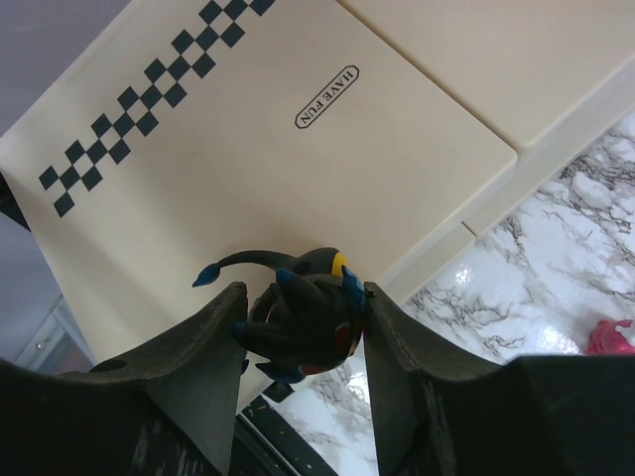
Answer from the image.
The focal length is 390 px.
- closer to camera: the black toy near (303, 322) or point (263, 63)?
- the black toy near (303, 322)
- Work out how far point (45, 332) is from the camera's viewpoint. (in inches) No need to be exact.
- 20 inches
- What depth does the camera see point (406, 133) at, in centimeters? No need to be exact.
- 18 centimeters
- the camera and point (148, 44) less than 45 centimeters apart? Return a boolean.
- true
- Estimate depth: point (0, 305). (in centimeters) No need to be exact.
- 44 centimeters
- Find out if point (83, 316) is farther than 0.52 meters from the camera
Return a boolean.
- false
